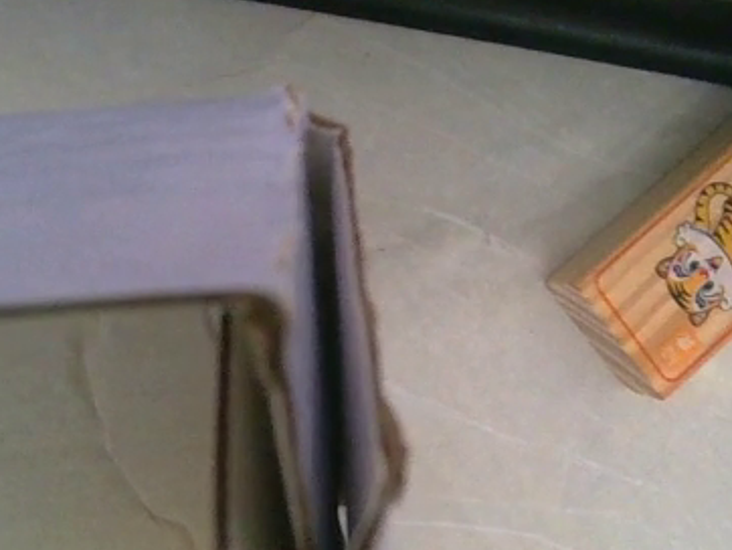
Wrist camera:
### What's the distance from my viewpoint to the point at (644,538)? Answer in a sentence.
The camera is separated from the point at (644,538) by 16.4 centimetres.

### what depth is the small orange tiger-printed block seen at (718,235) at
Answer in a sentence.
In this image, the depth of the small orange tiger-printed block seen at (718,235) is roughly 14.9 centimetres.

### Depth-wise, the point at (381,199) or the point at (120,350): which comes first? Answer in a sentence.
Looking at the point at (381,199) and the point at (120,350), what sits nearer the lens is the point at (120,350).

